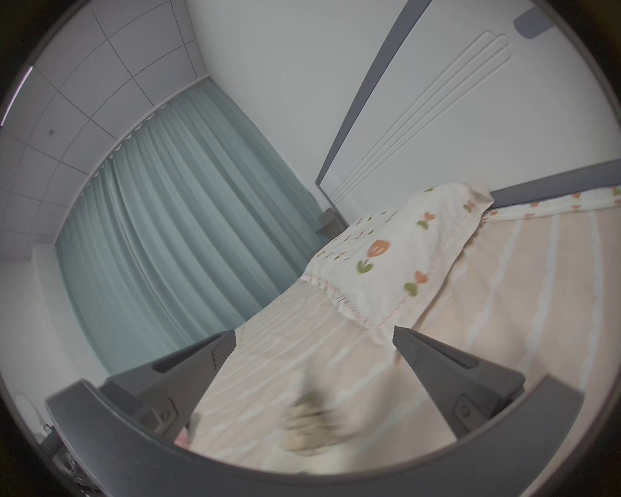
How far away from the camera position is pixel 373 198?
689 millimetres

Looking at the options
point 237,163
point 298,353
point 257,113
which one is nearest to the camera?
point 298,353

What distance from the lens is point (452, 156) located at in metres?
0.298

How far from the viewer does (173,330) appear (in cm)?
115.4

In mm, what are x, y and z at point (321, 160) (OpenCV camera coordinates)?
(62, -502, 877)

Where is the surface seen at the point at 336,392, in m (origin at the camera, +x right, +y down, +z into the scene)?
(0.037, 0.202, 0.189)

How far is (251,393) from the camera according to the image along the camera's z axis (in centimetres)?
28.8

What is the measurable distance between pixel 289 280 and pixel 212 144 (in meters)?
1.454

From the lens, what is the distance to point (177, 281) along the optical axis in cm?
118.9

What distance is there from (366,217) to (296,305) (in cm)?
47.0

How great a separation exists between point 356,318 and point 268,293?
1.161 metres

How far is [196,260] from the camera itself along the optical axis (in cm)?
123.0

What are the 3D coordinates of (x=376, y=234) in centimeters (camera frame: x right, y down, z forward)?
(14.7, -3.2, 35.8)

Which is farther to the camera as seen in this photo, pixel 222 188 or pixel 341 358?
pixel 222 188

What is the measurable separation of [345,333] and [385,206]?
0.539m

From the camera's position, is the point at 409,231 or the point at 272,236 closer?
the point at 409,231

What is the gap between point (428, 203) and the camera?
0.964ft

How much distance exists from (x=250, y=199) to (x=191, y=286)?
0.898 metres

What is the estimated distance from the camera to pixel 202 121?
1.246 m

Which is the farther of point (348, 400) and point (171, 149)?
point (171, 149)

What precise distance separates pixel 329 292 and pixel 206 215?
4.187 ft

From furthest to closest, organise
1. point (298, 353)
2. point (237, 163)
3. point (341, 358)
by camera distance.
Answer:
point (237, 163) → point (298, 353) → point (341, 358)

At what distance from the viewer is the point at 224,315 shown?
1256 millimetres
